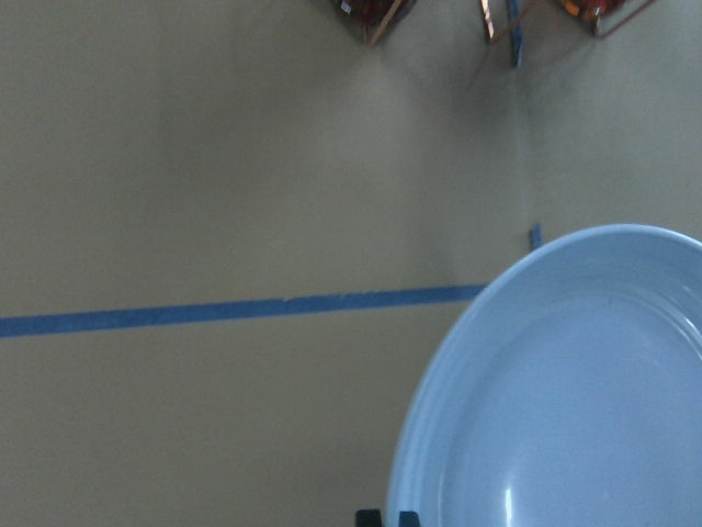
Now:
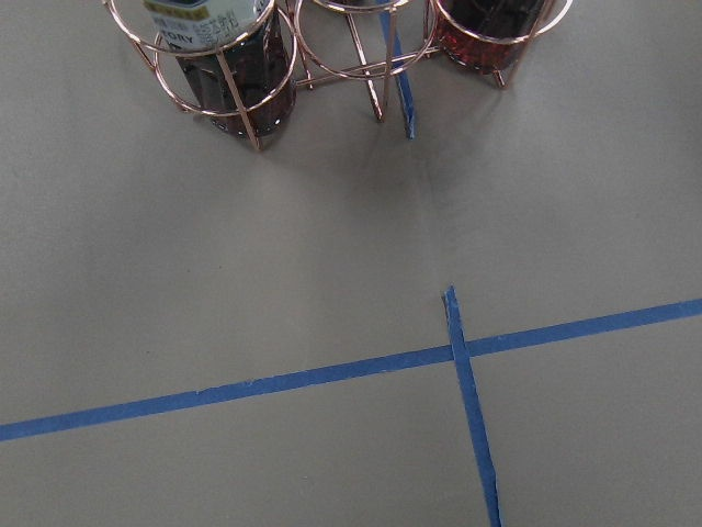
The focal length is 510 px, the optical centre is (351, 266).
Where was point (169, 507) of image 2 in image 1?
[248, 420]
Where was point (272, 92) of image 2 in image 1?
out of view
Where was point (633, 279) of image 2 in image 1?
hidden
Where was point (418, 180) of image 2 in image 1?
[518, 112]
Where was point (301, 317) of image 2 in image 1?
[397, 234]
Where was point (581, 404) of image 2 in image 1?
hidden
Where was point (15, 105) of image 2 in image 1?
out of view
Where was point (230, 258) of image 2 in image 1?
[327, 159]
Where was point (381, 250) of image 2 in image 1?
[478, 177]
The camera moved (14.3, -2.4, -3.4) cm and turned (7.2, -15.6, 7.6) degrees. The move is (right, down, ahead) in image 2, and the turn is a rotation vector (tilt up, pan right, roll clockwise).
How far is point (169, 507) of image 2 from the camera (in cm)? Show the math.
Same point in image 1: (248, 420)
Lens distortion: small
With the camera's turn undone = (248, 420) rotated by (-7.2, 15.6, -7.6) degrees = (413, 494)
Shift in x = 413 - 169 = 244 px
Pixels from centre = 413 - 351 = 62 px
Depth = (focal length × move right - pixels from centre × move ahead) / shift = (510 × 14.3 - 62 × (-3.4)) / 244 = (7293 - (-210.8)) / 244 = 7503.8 / 244 = 30.8 cm
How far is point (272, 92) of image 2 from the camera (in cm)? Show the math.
Same point in image 1: out of view, so can't triangulate
Depth by eye ≈ 29.8 cm
